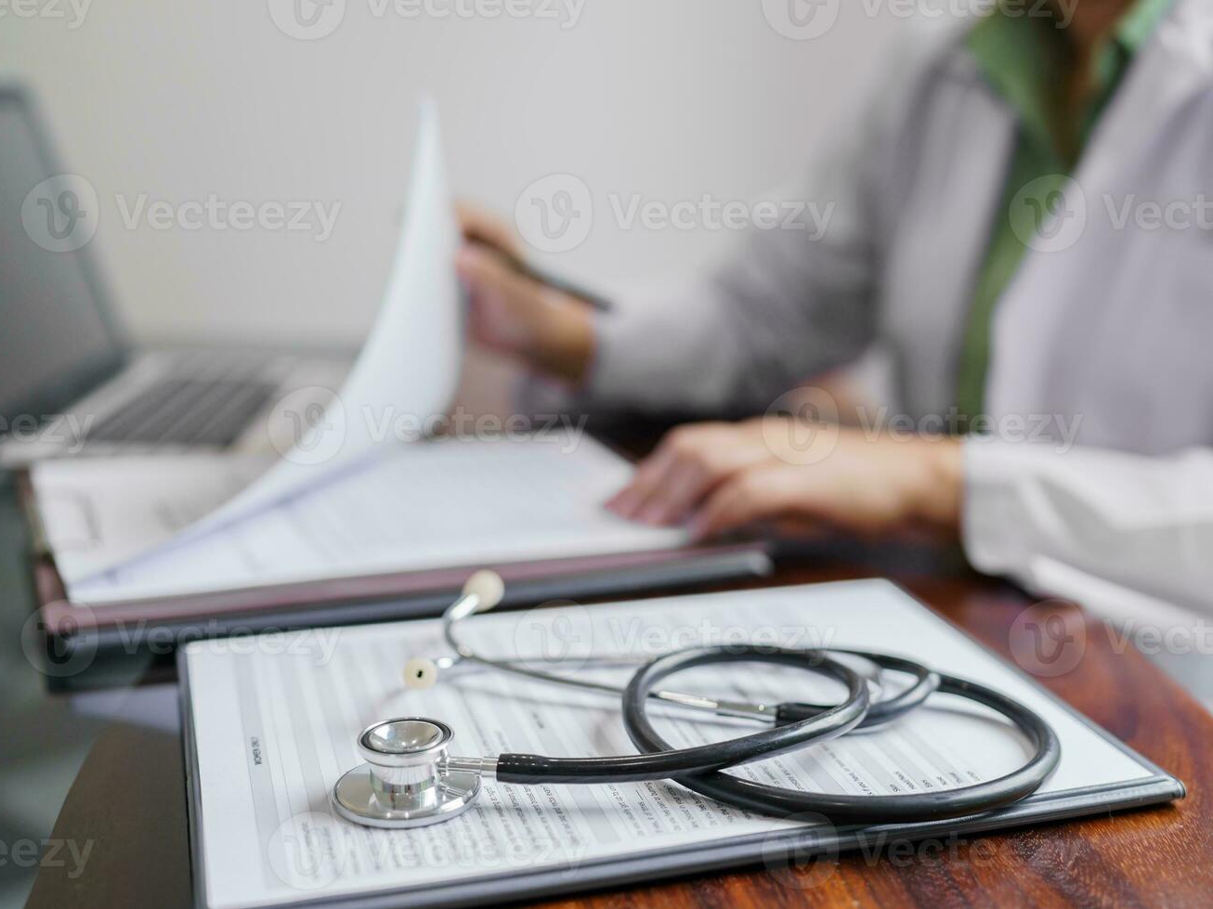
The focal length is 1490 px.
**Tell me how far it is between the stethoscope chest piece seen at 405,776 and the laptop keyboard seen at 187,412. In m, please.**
roughly 0.544 m

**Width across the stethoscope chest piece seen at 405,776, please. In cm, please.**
roughly 4.3 cm

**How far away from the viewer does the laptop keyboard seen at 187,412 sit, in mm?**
roughly 917 mm

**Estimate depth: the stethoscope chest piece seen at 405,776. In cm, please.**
roughly 44.2 cm

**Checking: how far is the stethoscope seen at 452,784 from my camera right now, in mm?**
roughly 458 mm

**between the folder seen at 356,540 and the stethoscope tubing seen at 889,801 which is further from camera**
the folder

